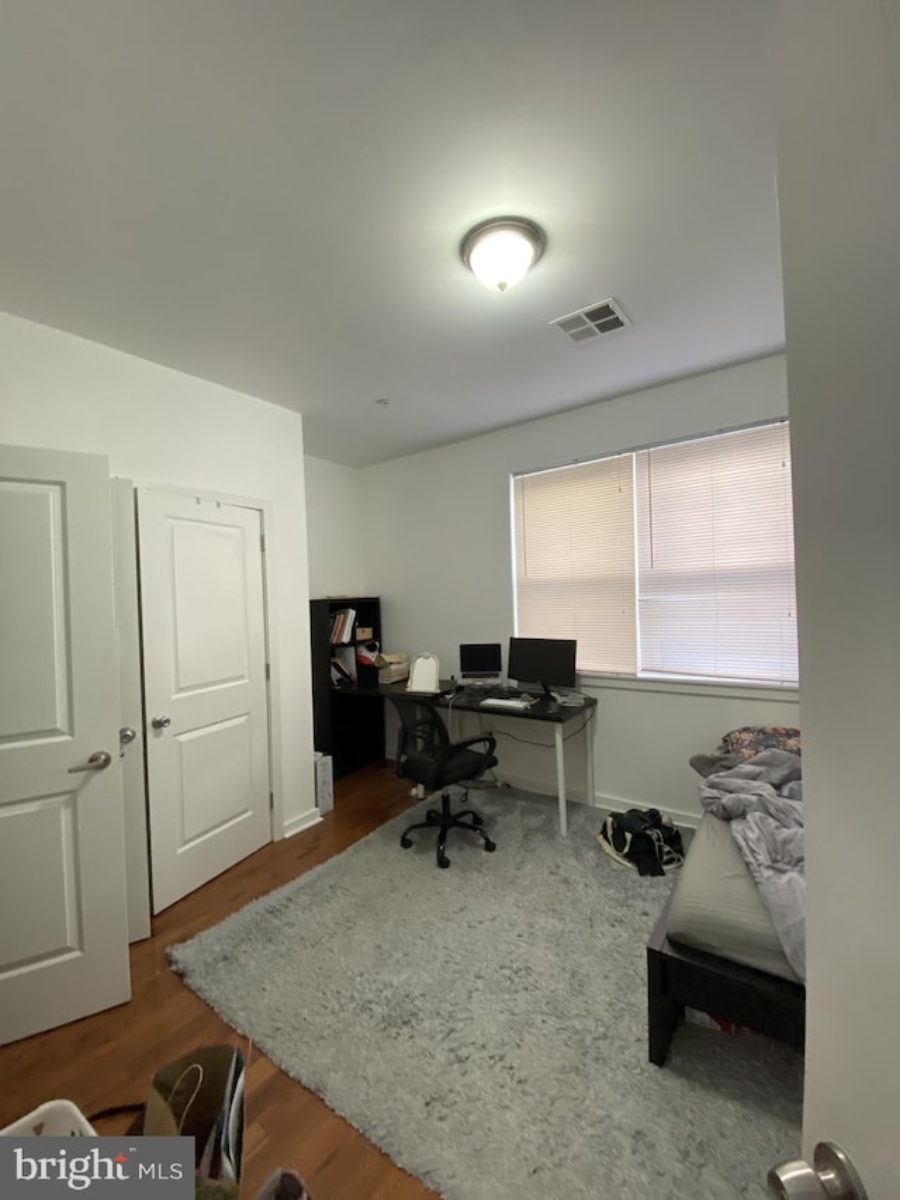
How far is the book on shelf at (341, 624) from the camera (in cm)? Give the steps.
Edge pixels: (346, 608), (339, 645)
Physical span ≈ 31.4 cm
Span in pixels = √((346 - 339)² + (645 - 608)²) = 38 px
Focal length ≈ 470 px
Distance = focal length · physical span / span in pixels = 470 · 31.4 / 38 = 388.4 cm
